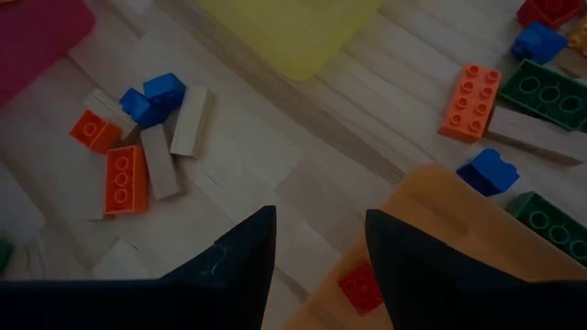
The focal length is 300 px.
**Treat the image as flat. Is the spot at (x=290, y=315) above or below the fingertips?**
The spot at (x=290, y=315) appears below the fingertips in the image.

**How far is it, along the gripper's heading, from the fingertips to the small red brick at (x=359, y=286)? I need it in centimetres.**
Roughly 9.4 centimetres ahead of the tips.

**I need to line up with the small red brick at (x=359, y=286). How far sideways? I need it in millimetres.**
For the small red brick at (x=359, y=286): 40 millimetres to the right.

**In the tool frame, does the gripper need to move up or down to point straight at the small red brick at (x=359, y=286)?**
To aim directly at the small red brick at (x=359, y=286), the end effector must shift, in its own frame, down.

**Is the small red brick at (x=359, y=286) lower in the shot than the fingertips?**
Yes.

